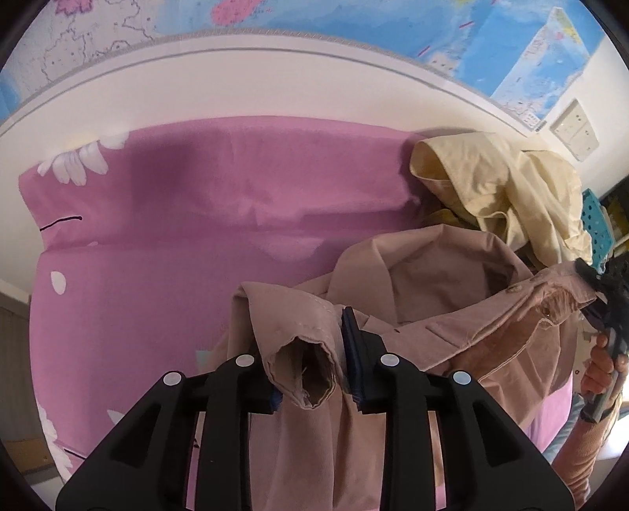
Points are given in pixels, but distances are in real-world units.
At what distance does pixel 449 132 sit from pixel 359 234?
17.3cm

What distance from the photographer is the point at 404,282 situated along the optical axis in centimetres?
23.0

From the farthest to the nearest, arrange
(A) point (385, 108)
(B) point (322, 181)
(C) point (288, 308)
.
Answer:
1. (B) point (322, 181)
2. (A) point (385, 108)
3. (C) point (288, 308)

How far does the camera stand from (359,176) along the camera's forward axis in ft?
0.833

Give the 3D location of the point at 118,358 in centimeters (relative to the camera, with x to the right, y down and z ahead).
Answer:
(-17.4, 8.8, 14.8)

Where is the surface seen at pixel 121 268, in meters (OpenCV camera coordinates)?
(-0.192, 0.010, 0.184)

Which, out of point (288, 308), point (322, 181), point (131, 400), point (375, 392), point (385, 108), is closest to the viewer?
point (375, 392)

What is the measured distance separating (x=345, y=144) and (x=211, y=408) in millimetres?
239

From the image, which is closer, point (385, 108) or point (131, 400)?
point (131, 400)

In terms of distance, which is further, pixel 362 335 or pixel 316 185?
pixel 316 185

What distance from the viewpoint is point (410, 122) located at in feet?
0.714

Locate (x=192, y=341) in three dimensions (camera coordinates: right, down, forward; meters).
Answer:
(-0.104, 0.070, 0.178)

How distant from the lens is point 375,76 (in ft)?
0.536

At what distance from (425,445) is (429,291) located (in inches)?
8.04

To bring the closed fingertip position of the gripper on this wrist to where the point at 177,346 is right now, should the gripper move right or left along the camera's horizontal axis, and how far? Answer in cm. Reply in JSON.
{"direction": "left", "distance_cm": 11.6}

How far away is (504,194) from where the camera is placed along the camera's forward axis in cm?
20.8

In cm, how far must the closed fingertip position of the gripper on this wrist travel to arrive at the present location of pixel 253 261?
12.0

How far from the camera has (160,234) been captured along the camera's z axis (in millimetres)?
216

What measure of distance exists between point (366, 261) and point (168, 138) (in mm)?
210

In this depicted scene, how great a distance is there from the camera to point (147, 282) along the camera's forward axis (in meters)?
0.187

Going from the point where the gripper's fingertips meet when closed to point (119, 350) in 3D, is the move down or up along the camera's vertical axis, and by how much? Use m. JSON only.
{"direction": "down", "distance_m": 0.046}

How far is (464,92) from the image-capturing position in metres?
0.175

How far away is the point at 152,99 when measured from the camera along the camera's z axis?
0.135 meters

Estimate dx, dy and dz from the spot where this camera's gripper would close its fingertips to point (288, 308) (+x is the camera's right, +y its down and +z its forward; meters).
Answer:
(-0.010, -0.016, -0.039)

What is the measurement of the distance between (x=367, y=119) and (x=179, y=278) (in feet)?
0.780

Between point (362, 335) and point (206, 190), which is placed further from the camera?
point (206, 190)

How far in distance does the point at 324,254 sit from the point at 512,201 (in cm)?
22.9
